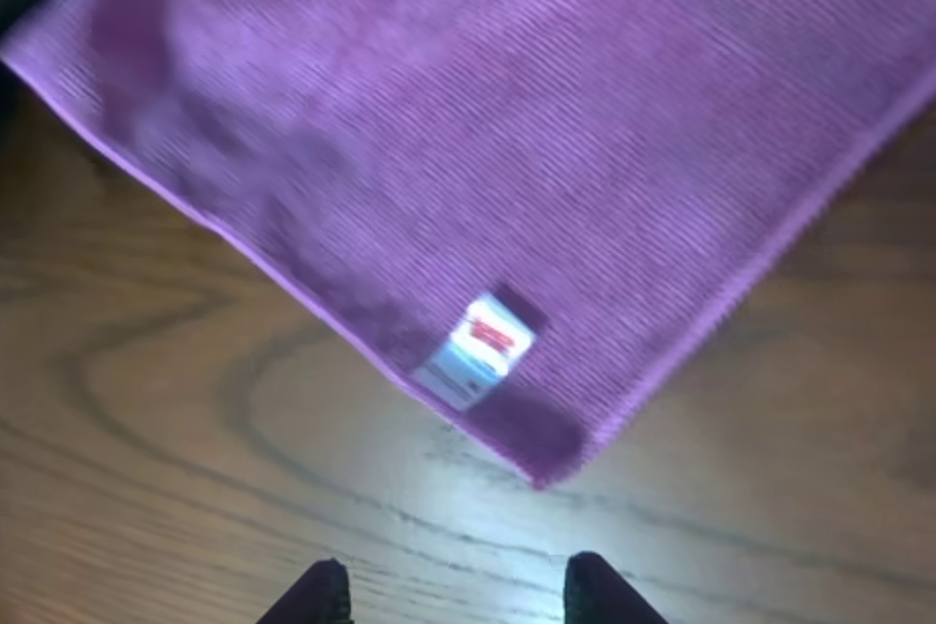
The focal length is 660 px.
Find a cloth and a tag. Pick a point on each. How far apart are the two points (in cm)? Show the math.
Cloth: pixel (569, 156), depth ≈ 19.4 cm
Tag: pixel (488, 343), depth ≈ 20.9 cm
Offset in the image plane ≈ 5.9 cm
Depth offset = 20.9 - 19.4 = 1.5 cm
Straight-line distance = sqrt(offset in the image plane^2 + depth offset^2) = sqrt(5.9^2 + 1.5^2) = 6.1 cm
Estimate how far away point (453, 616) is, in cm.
23.2
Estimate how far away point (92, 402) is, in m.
0.298
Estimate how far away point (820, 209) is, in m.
0.171
